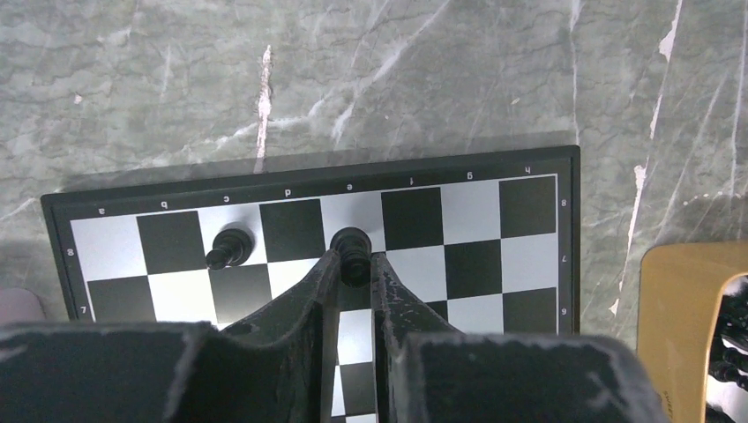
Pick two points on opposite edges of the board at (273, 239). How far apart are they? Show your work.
Actual size ≈ 28.0 cm
Opposite edges: (51, 239), (578, 239)
Size in pixels = 578 - 51 = 527 px
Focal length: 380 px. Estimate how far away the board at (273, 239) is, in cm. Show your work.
Distance = focal length * actual size / size in pixels = 380 * 28.0 / 527 = 20.2 cm
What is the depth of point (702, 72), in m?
0.22
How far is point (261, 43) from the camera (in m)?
0.20
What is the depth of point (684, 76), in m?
0.22
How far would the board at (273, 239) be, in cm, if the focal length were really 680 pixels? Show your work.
Distance = focal length * actual size / size in pixels = 680 * 28.0 / 527 = 36.1 cm
